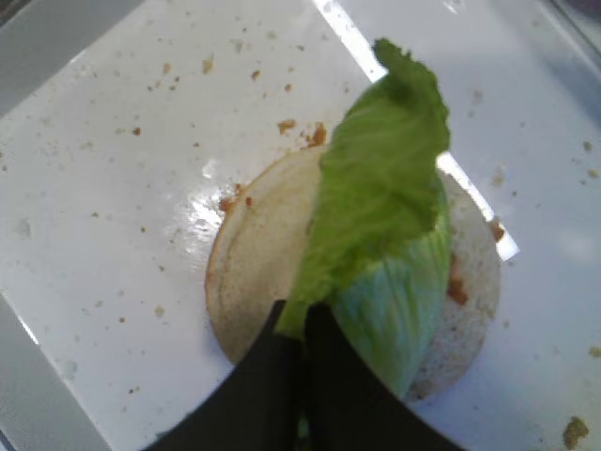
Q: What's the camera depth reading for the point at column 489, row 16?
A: 14.9cm.
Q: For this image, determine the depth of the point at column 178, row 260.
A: 16.4cm.
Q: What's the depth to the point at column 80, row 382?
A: 17.2cm.
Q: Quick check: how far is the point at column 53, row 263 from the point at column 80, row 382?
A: 4.6cm.
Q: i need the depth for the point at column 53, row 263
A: 16.9cm.
